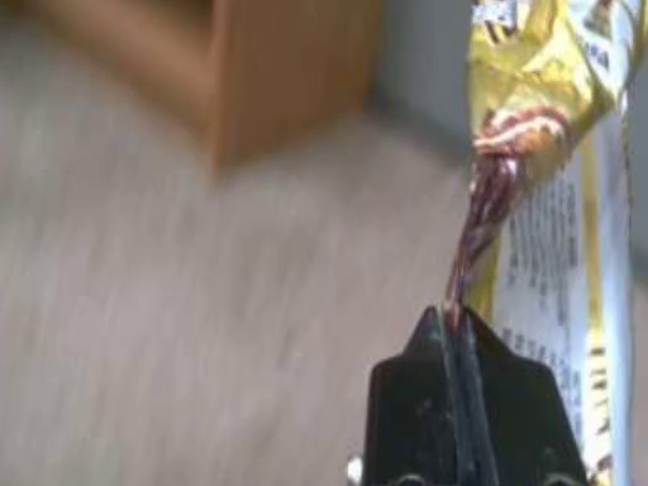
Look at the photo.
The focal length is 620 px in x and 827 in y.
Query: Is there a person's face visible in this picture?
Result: No, there isn't a face anywhere in view.
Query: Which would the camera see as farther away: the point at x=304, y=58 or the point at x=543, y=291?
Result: the point at x=304, y=58
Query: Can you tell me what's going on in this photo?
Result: A black gripper is holding a shiny gold, white and dark reddish-brown wrapper above a beige floor. The background is blurry, with a piece of brown wooden furniture standing near a grey wall.
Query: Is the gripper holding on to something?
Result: Yes, its jaws are pinching a crumpled, shiny wrapper.
